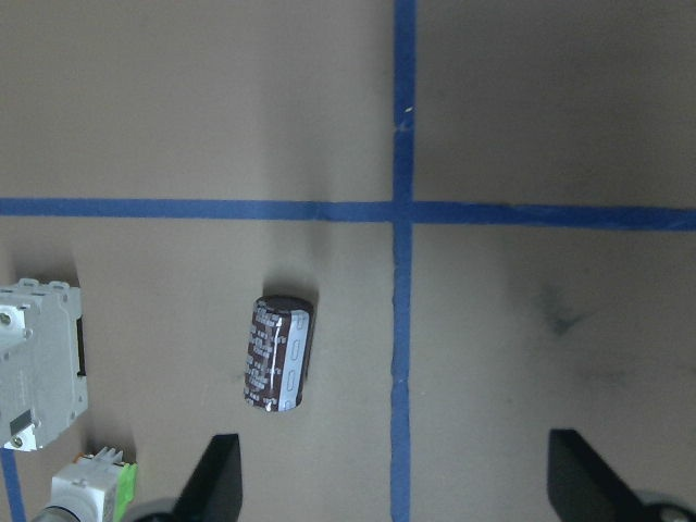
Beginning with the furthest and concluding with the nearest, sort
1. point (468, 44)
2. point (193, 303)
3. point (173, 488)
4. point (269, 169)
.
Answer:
point (173, 488) > point (193, 303) > point (269, 169) > point (468, 44)

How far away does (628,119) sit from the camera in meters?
0.227

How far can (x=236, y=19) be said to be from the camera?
23.8 cm

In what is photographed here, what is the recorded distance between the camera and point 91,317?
0.280m

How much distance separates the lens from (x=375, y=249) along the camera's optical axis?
0.253m

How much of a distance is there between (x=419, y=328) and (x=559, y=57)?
0.470 feet

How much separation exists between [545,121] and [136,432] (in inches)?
10.90

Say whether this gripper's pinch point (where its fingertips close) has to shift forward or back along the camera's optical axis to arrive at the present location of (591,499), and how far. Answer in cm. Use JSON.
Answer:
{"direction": "back", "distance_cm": 4.2}

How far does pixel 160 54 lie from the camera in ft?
0.807

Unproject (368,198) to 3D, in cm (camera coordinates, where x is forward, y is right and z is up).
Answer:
(24.8, 0.8, 3.0)

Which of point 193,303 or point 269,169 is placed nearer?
point 269,169

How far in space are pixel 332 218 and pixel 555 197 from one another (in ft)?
0.351

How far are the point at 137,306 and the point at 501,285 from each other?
0.636 ft

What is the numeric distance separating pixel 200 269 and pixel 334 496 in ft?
0.487

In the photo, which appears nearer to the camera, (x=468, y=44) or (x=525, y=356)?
(x=468, y=44)

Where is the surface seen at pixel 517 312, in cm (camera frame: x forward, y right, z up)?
(25.0, 8.2, -2.6)

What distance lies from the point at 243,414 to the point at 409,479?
9.9 cm

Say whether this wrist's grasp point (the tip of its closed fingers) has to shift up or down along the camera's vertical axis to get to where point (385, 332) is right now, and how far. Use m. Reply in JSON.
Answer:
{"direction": "up", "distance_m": 0.021}

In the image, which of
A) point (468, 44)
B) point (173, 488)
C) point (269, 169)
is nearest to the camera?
point (468, 44)

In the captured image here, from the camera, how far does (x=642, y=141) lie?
228mm

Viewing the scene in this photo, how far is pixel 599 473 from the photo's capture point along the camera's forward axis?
0.119m

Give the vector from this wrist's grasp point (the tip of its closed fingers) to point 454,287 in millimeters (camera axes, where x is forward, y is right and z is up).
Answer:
(91, 39, 45)

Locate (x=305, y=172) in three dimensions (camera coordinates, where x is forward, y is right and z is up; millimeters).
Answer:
(249, -24, 43)

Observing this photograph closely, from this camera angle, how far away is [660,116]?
0.225 meters

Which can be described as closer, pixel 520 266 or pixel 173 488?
pixel 520 266

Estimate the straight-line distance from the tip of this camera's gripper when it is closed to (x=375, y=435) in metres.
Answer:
0.120

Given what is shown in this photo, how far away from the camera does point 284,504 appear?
0.291m
